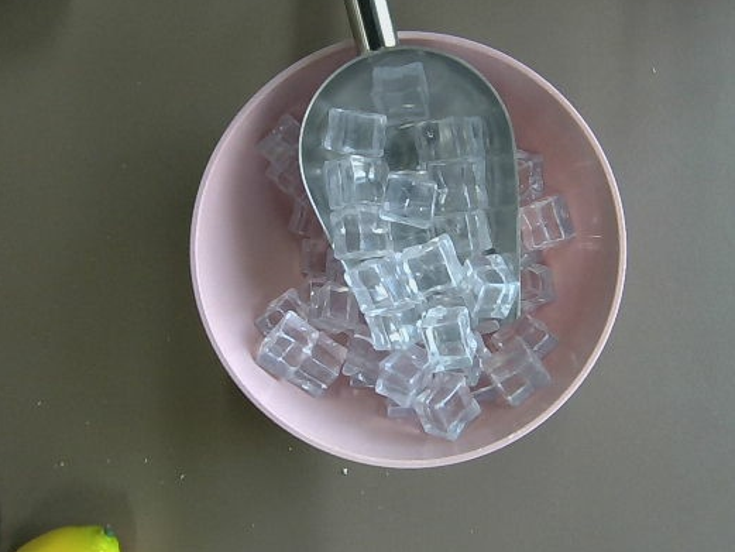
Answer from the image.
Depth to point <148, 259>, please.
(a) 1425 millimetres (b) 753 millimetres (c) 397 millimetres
c
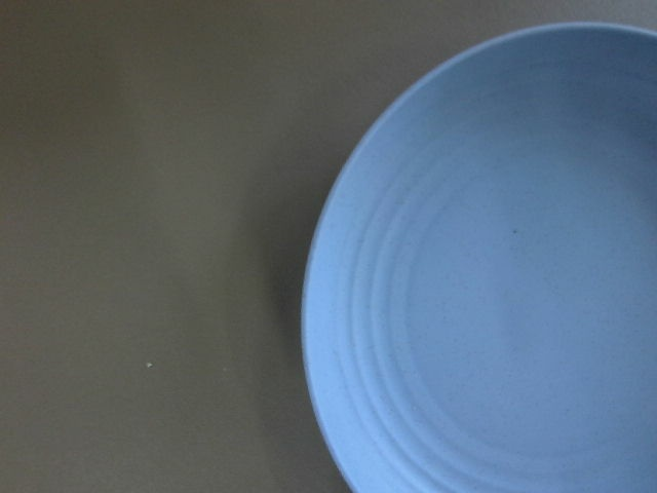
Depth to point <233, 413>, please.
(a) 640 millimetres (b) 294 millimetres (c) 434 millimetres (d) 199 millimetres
d
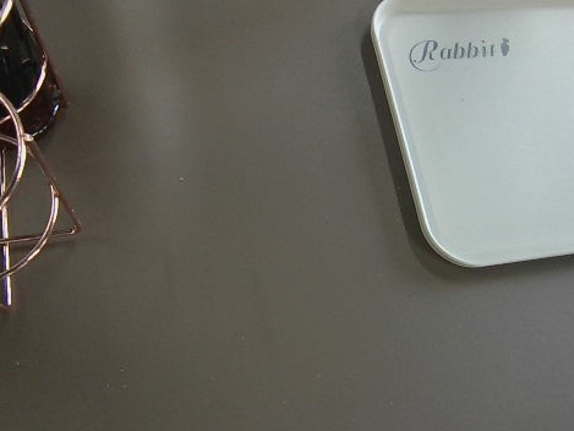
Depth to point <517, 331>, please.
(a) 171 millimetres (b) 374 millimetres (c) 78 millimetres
b
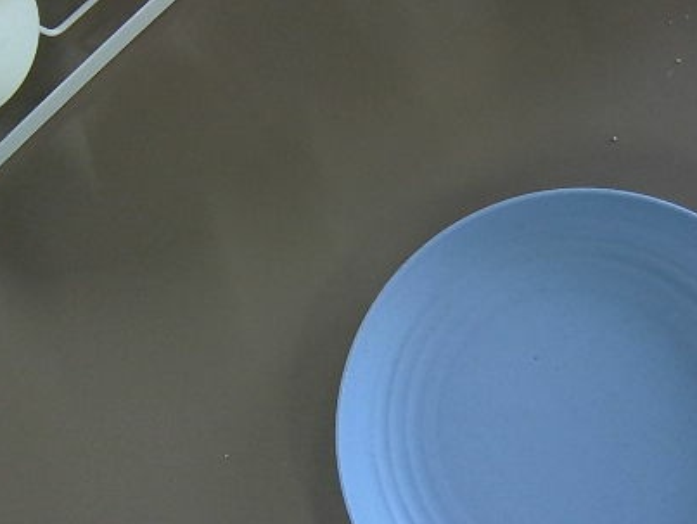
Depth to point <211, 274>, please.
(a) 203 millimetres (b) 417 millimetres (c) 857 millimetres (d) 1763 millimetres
b
